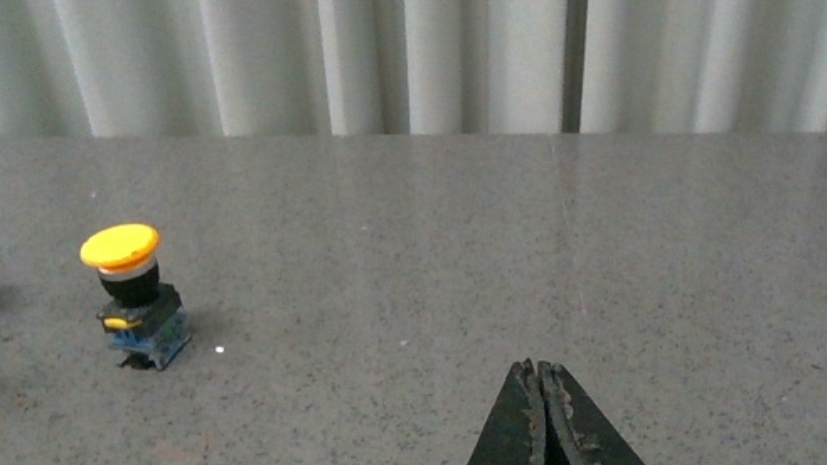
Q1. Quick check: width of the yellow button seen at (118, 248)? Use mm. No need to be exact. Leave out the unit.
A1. 36

